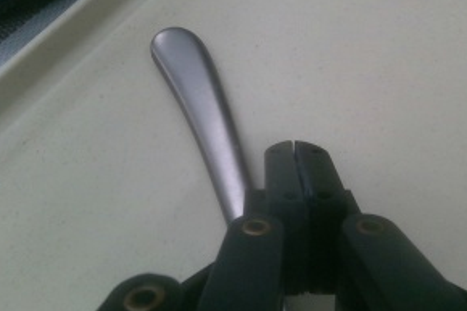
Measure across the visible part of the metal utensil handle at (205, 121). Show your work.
Real size ≈ 1.4 cm
Edge pixels: (191, 128), (229, 111)
Apparent size = sqrt((229 - 191)^2 + (128 - 111)^2) = 42 px
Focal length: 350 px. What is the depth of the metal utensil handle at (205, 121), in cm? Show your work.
Depth = focal length * real size / apparent size = 350 * 1.4 / 42 = 11.7 cm
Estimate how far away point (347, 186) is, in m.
0.117
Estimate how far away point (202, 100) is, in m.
0.122
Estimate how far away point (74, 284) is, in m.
0.104
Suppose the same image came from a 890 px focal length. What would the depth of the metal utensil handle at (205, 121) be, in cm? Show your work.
Depth = focal length * real size / apparent size = 890 * 1.4 / 42 = 29.7 cm
